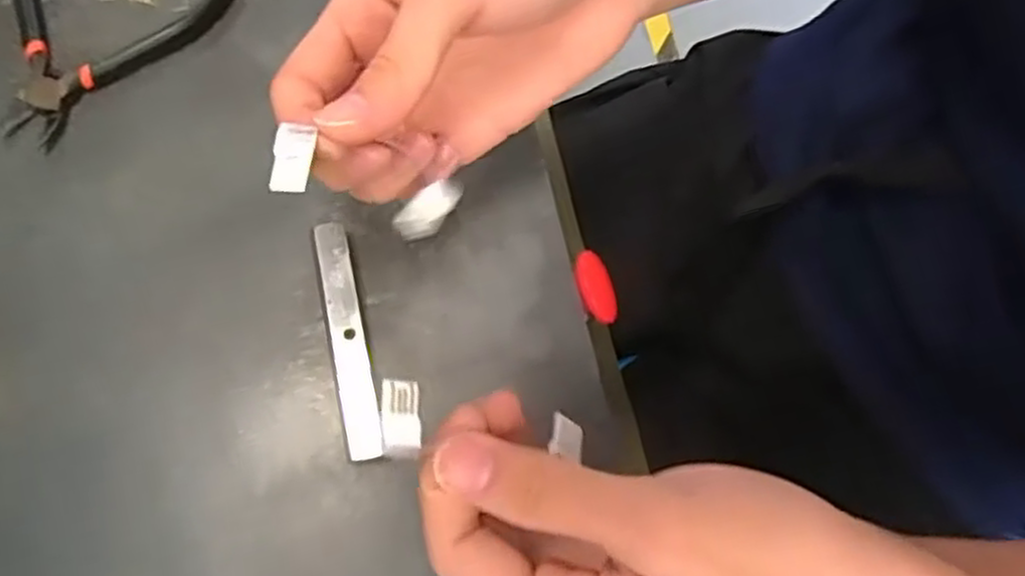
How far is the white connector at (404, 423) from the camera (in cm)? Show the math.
Edge pixels: (398, 379), (403, 458)
Actual size ≈ 2.1 cm
Size in pixels = √((403 − 398)² + (458 − 379)²) = 79 px
Focal length ≈ 770 px
Distance from the camera = focal length × actual size / size in pixels = 770 × 2.1 / 79 = 20.5 cm
